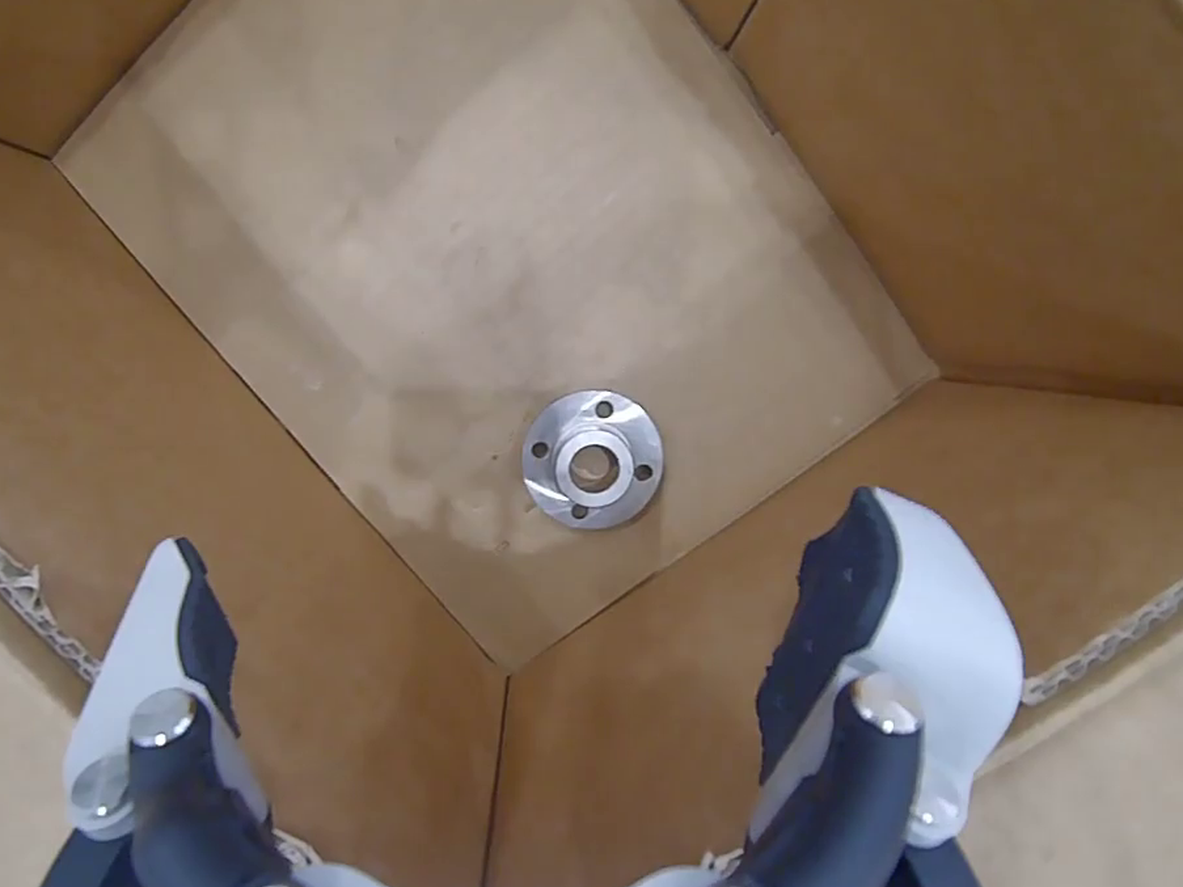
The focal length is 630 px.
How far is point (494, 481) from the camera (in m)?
0.261
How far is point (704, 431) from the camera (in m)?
0.250
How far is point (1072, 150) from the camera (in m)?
0.119
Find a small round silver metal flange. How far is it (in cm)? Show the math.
Position in the image: (591, 459)
Endpoints: (522, 459), (662, 459)
Size in the image = 662 - 522 = 140 px
Physical size: about 5.5 cm
Distance = focal length * physical size / size in the image = 630 * 5.5 / 140 = 24.8 cm
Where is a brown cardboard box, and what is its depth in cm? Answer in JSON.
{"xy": [434, 167], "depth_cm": 23.1}
